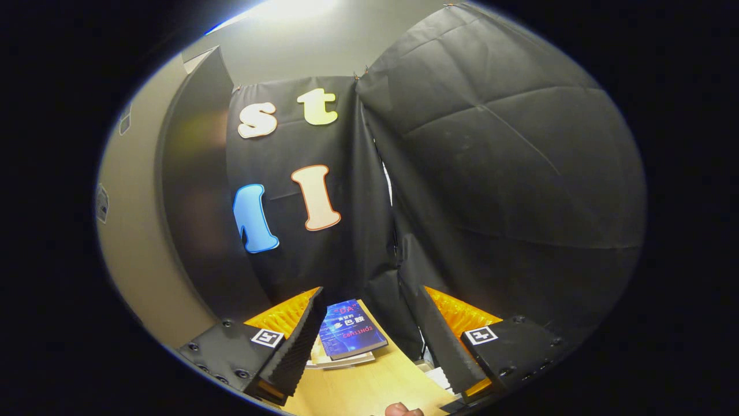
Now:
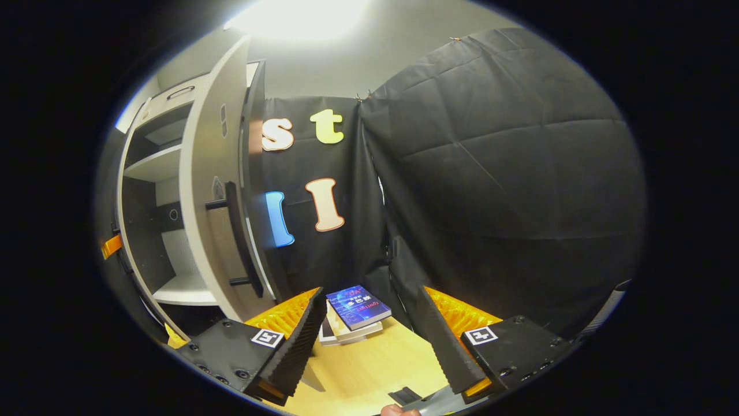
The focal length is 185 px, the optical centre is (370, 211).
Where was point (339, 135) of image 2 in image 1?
[332, 115]
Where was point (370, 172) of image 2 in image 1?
[372, 155]
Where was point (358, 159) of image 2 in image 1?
[357, 141]
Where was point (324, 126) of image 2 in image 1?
[314, 107]
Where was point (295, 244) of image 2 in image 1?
[280, 247]
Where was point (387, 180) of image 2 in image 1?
[392, 163]
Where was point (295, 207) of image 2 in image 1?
[279, 202]
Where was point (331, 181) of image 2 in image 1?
[323, 169]
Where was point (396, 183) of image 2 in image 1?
[402, 166]
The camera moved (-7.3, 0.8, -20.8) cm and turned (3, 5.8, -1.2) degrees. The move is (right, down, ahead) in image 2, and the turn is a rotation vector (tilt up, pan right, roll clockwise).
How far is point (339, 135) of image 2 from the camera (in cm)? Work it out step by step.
Match in image 1: (332, 115)
Lens distortion: too large to triangulate
Depth by eye ≈ 102.6 cm
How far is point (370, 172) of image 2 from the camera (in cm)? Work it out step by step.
Match in image 1: (372, 155)
Lens distortion: too large to triangulate
Depth by eye ≈ 106.5 cm
